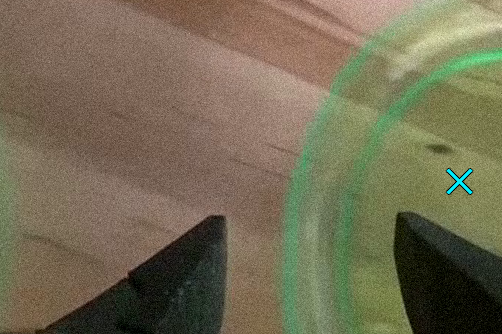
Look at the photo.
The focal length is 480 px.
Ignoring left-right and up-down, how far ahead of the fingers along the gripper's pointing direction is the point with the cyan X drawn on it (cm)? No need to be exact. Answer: 3
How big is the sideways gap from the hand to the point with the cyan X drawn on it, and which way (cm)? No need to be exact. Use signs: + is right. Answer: 4
